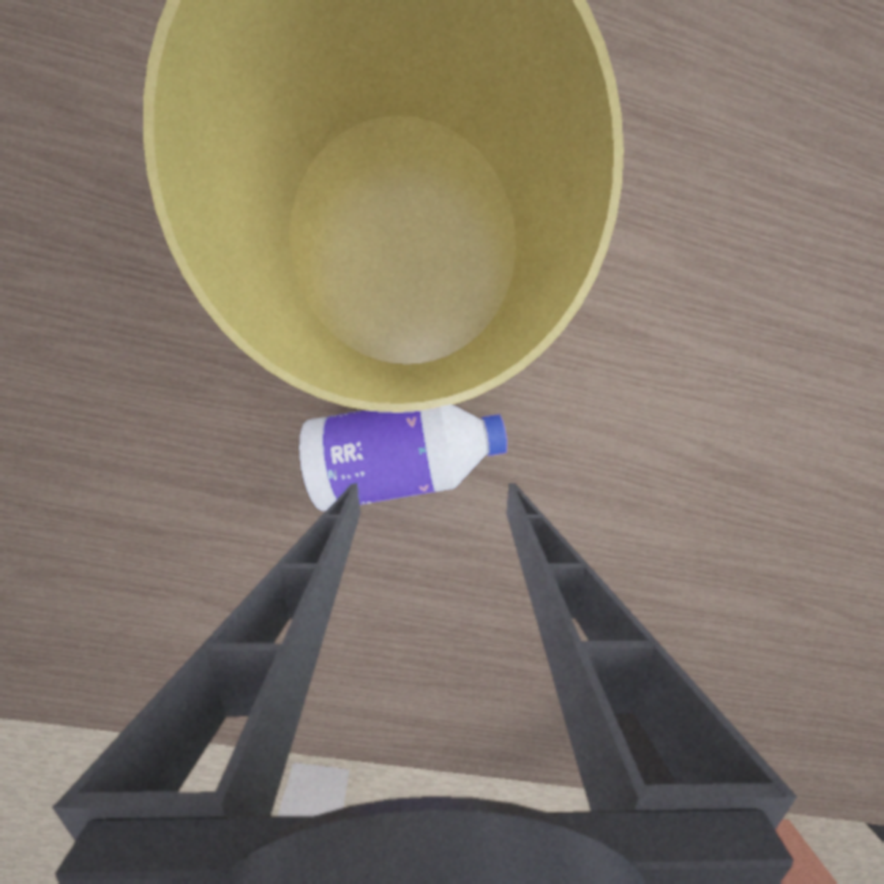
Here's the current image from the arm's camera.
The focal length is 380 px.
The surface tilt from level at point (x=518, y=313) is 83 degrees.
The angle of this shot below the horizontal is 75 degrees.
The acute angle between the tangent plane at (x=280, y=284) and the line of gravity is 9 degrees.
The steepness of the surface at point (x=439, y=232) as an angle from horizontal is 0 degrees.
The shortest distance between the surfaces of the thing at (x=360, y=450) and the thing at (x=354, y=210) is 1.5cm.
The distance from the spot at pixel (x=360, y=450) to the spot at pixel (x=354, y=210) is 17.2cm.
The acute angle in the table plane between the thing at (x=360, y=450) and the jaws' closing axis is 10 degrees.
